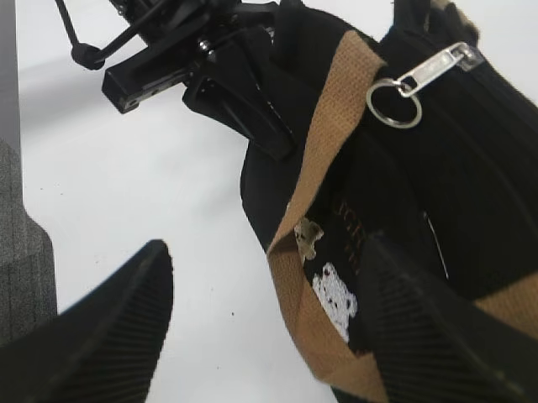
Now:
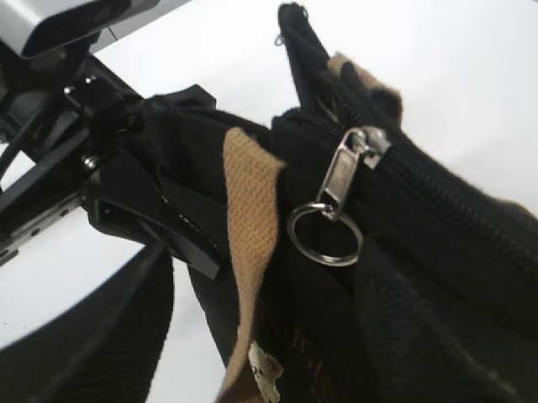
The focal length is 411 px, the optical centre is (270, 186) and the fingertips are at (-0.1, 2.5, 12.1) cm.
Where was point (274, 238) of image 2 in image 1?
[357, 120]
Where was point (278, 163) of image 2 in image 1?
[381, 61]
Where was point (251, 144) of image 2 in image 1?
[363, 44]
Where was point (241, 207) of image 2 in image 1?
[334, 94]
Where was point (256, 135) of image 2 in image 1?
[367, 39]
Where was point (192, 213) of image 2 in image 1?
[281, 101]
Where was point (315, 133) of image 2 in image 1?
[420, 43]
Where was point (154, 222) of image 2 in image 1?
[246, 104]
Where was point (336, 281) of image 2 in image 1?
[393, 163]
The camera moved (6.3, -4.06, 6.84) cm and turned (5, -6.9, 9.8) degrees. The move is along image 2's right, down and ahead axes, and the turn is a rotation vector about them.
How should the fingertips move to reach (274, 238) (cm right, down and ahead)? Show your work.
Same point in image 1: (357, 120)
Lens distortion: small
With the camera's turn undone = (357, 120) rotated by (-5, 6.9, -9.8) degrees = (399, 136)
Shift in x = 399 - 274 = 125 px
Pixels from centre = 399 - 270 = 129 px
Depth = (focal length · move right - pixels from centre · move ahead) / shift = (411 · 6.3 - 129 · 6.84) / 125 = (2589.3 - 882.36) / 125 = 1706.94 / 125 = 13.7 cm
Right of the camera = (x - centre x) · depth / focal length = (274 - 270) · 13.7 / 411 = 0.1 cm
Down from the camera = (y - centre y) · depth / focal length = (238 - 186) · 13.7 / 411 = 1.7 cm
Offset = (right, down, depth) - fingertips = (0.1, 1.7, 13.7) - (-0.1, 2.5, 12.1) = (0.2, -0.8, 1.6) cm
Is that point where the fingertips would close? no
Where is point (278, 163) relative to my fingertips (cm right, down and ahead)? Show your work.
Same point in image 1: (381, 61)
Lens distortion: small
With the camera's turn undone = (381, 61) rotated by (-5, 6.9, -9.8) degrees = (412, 74)
Shift in x = 412 - 278 = 134 px
Pixels from centre = 412 - 270 = 142 px
Depth = (focal length · move right - pixels from centre · move ahead) / shift = (411 · 6.3 - 142 · 6.84) / 134 = (2589.3 - 971.28) / 134 = 1618.02 / 134 = 12.1 cm
Right of the camera = (x - centre x) · depth / focal length = (278 - 270) · 12.1 / 411 = 0.2 cm
Down from the camera = (y - centre y) · depth / focal length = (163 - 186) · 12.1 / 411 = -0.7 cm
Offset = (right, down, depth) - fingertips = (0.2, -0.7, 12.1) - (-0.1, 2.5, 12.1) = (0.3, -3.2, 0.0) cm
Is that point where the fingertips would close? no
